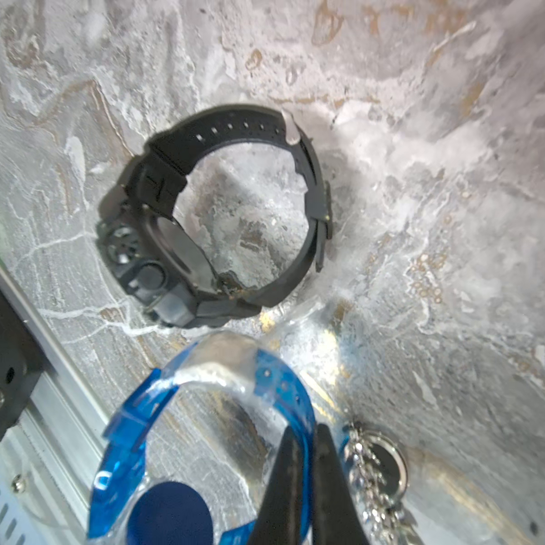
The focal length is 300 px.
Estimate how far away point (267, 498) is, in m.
0.065
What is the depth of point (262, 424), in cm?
13.4
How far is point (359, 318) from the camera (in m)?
0.120
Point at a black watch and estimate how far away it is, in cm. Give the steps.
Position in the image: (154, 254)
Endpoints: (108, 269), (320, 170)
Span in pixels = √((320 - 108)² + (269 - 170)²) = 234 px
True span ≈ 7.4 cm
Depth = focal length · true span / span in pixels = 300 · 7.4 / 234 = 9.5 cm
